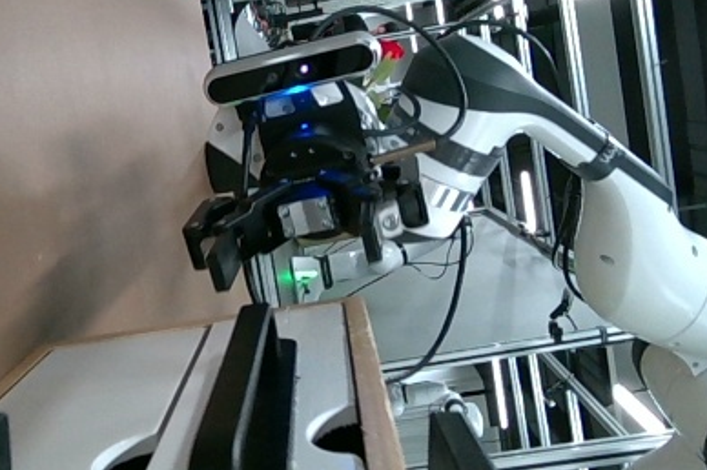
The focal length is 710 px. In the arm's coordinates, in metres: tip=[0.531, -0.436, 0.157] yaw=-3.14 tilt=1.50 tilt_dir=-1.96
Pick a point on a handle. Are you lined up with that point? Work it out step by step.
Handle: pixel (234, 425)
Where the gripper would land if lowered straight down: left of the image
Offset right in the image ≈ 0.027 m
Offset up in the image ≈ 0.025 m
Image right, in the arm's axes = (cos(yaw), sin(yaw)) = (cos(-3.14), sin(-3.14)) = (-1.000, -0.002)
Image up, in the arm's axes = (-sin(yaw), cos(yaw)) = (0.002, -1.000)
Move = offset right * image right + offset up * image up = 0.027 * (-1.000, -0.002) + 0.025 * (0.002, -1.000) = (-0.027, -0.025) m
New position = tip + move = (0.531, -0.436) + (-0.027, -0.025) = (0.504, -0.461) m
Length of the move = sqrt((-0.027)^2 + (-0.025)^2) = 0.037 m
Lined up (within 0.02 m)? 0.037 >= 0.02, so no
